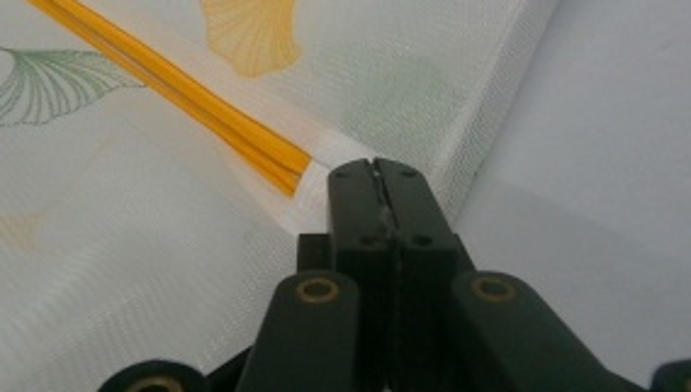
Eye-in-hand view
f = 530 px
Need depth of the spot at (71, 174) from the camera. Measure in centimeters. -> 14.3 cm
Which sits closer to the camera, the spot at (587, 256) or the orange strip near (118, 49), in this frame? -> the spot at (587, 256)
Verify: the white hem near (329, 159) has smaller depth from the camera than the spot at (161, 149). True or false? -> true
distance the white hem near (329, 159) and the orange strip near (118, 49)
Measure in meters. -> 0.094 m
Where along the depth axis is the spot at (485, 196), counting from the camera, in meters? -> 0.103 m
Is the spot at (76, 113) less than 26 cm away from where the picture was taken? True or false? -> true
